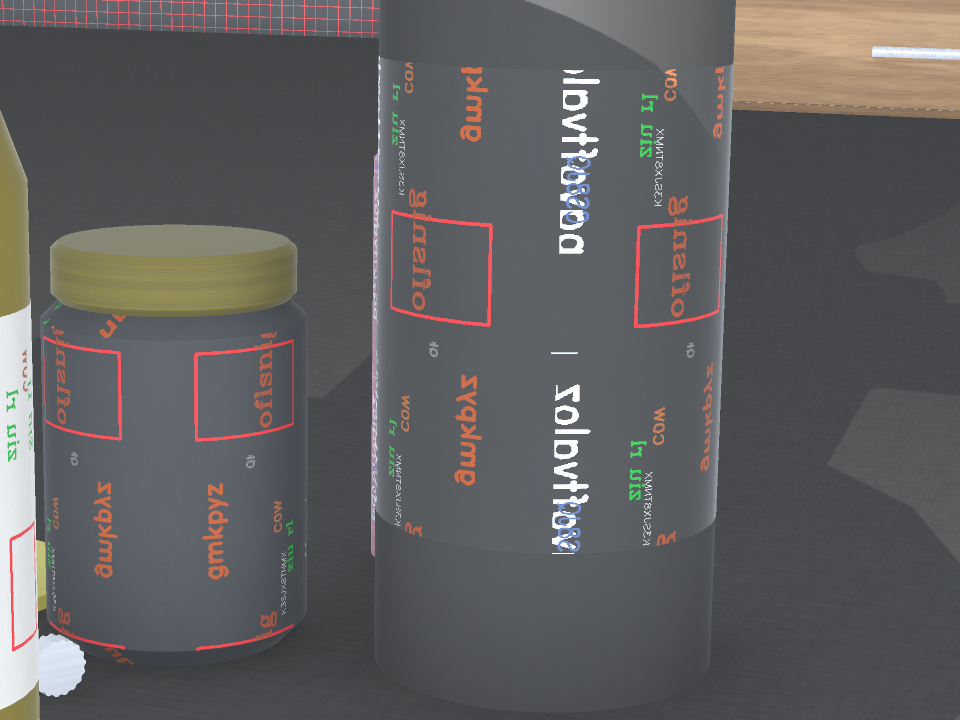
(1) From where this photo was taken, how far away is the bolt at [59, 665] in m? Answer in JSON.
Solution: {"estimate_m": 0.537}
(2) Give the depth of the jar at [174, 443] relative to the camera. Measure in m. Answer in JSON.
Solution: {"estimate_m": 0.544}
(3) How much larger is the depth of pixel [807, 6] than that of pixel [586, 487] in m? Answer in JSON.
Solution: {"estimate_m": 1.765}
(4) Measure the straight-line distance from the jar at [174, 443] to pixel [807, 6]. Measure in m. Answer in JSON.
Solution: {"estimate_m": 1.835}
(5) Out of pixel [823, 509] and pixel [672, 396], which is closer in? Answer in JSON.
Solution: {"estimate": "pixel [672, 396]"}
